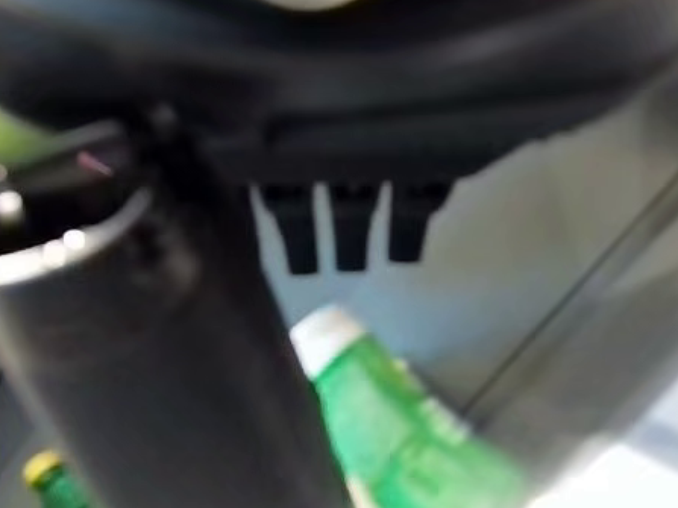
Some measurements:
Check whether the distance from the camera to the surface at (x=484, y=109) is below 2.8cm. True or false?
false
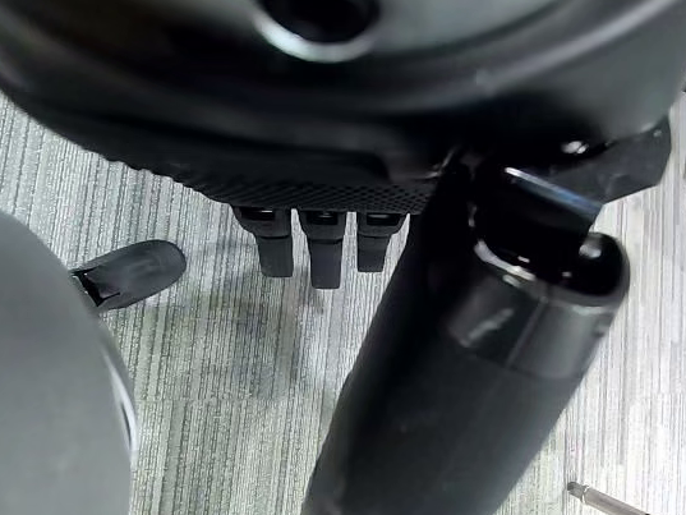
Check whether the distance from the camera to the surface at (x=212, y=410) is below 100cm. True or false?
true
